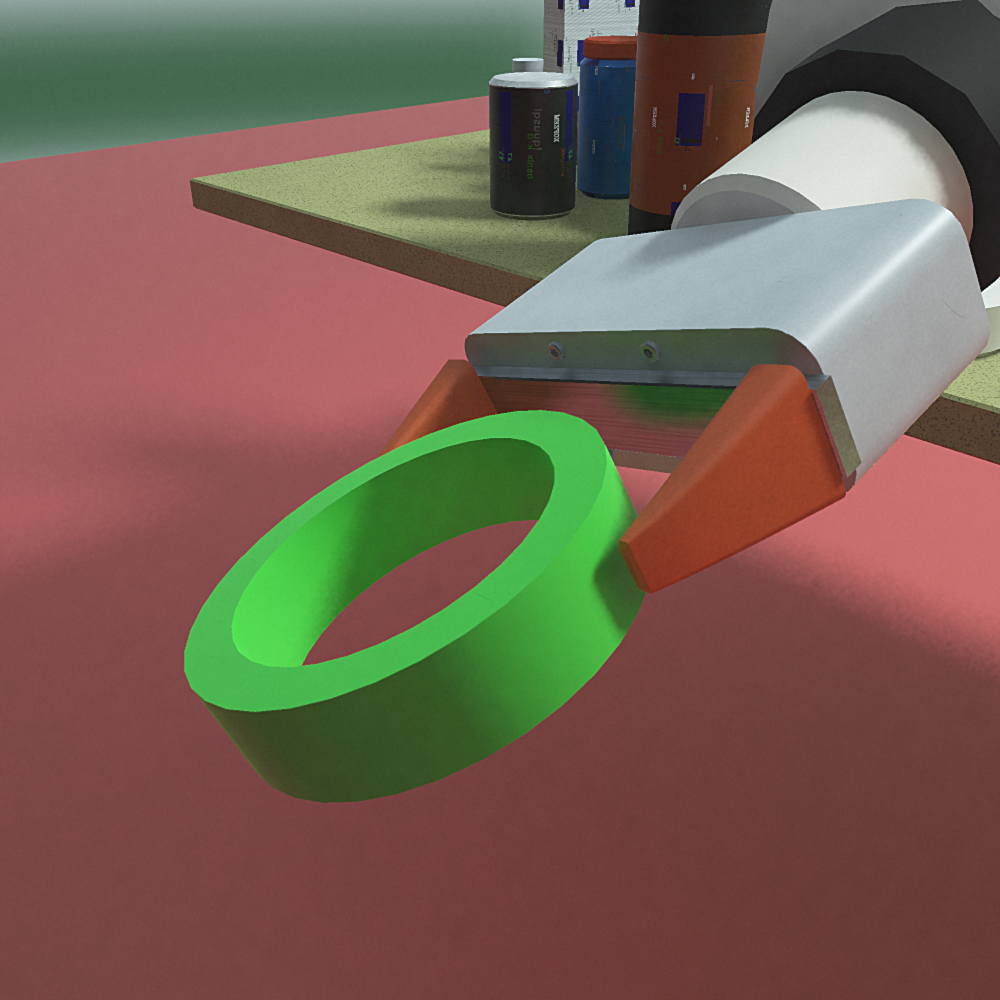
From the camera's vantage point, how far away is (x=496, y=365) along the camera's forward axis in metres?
0.287

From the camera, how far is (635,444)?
249 mm

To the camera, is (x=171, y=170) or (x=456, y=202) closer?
(x=456, y=202)

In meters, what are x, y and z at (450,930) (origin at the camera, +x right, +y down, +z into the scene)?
(-0.050, 0.437, 1.053)

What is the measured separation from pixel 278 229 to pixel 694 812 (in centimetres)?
77.9

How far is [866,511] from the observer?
5.926 ft

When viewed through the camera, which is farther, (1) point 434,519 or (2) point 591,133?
(2) point 591,133

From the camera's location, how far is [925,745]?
4.220 feet

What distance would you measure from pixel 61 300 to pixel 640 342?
117.91 inches

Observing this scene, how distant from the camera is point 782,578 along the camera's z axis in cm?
162.1

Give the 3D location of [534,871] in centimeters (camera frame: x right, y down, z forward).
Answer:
(3.7, 40.0, 111.8)

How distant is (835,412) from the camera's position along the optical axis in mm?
198

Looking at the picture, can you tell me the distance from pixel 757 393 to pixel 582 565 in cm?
4.7

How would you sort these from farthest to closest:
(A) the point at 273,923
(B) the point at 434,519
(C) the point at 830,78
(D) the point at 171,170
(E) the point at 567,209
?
(D) the point at 171,170, (A) the point at 273,923, (E) the point at 567,209, (C) the point at 830,78, (B) the point at 434,519

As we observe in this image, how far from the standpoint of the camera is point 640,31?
27.52 inches

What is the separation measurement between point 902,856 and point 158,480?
1.406m

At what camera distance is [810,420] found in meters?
0.197

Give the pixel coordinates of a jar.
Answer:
(606, 116)
